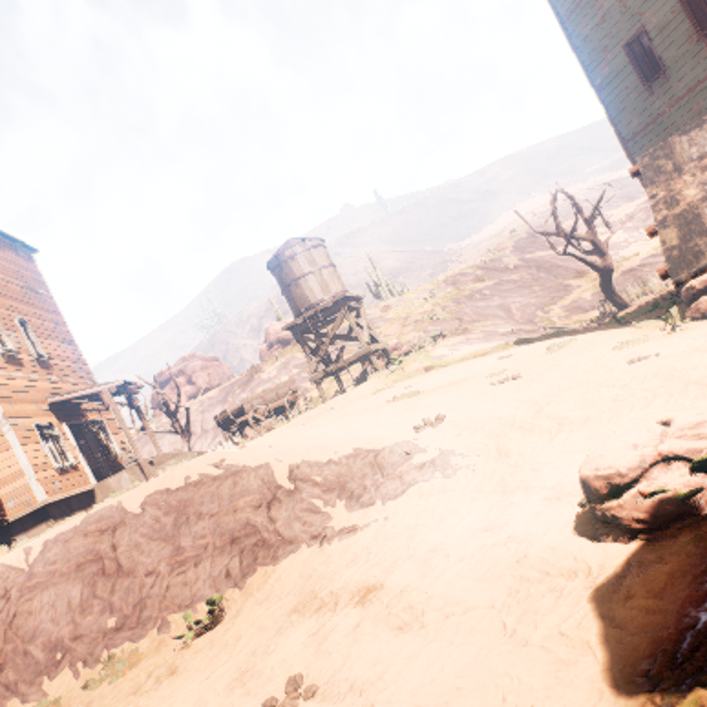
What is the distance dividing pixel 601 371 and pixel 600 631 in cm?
772

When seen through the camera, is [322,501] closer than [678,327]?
Yes

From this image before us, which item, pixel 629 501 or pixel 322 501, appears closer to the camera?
pixel 629 501

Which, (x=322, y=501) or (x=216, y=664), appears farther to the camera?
(x=322, y=501)

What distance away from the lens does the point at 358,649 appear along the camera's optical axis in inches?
198

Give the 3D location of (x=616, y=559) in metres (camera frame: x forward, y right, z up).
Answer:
(4.12, 1.96, -1.53)

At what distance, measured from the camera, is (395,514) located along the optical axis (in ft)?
29.4

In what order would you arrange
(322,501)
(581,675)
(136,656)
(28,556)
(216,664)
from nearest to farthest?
(581,675) < (216,664) < (136,656) < (322,501) < (28,556)

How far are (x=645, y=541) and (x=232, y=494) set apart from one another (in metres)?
8.07

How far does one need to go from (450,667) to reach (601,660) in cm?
117

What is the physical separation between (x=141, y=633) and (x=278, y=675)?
481cm

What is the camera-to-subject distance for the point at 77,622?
10096 millimetres

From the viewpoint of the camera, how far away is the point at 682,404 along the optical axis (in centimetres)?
702

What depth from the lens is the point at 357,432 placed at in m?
12.2

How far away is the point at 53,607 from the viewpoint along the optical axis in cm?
1051

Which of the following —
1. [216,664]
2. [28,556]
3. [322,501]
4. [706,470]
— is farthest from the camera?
[28,556]

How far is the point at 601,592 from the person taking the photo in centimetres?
378

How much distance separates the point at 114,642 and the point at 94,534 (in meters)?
2.48

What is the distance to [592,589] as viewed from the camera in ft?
12.8

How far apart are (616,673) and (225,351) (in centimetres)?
7738

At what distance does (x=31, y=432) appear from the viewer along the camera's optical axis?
59.6 ft

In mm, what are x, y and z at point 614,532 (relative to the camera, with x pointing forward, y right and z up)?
(4422, 2084, -1424)

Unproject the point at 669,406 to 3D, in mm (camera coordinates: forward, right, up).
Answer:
(7161, 4095, -689)
